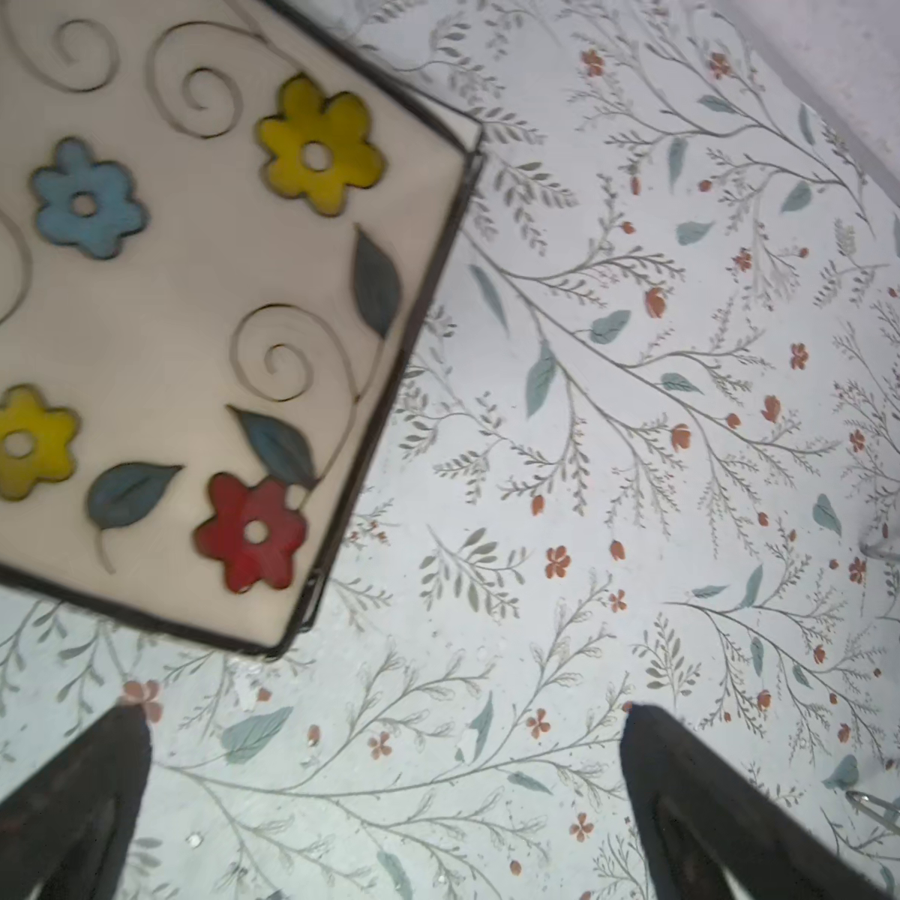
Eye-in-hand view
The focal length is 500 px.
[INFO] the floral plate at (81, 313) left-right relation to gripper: left
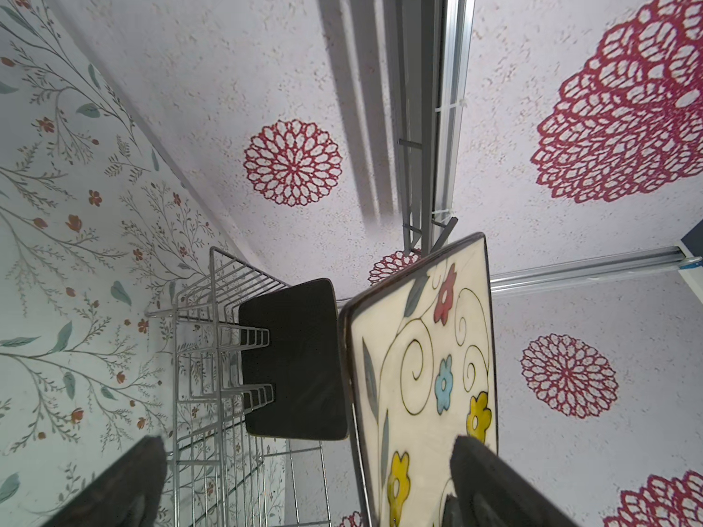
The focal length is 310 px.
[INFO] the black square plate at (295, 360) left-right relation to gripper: left
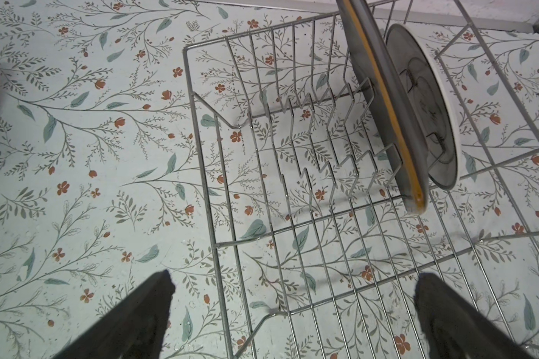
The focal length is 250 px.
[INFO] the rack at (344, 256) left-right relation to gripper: right
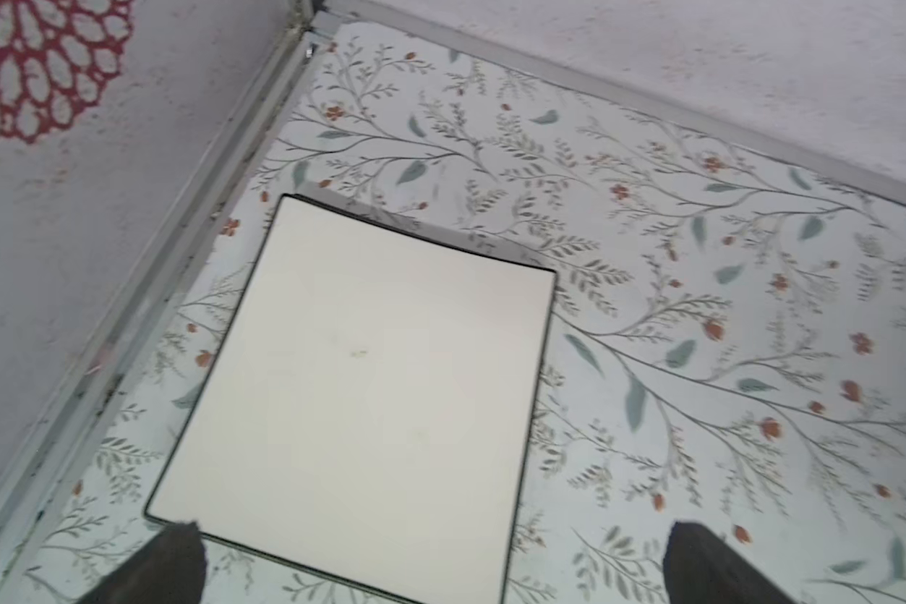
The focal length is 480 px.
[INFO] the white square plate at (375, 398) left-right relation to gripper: left
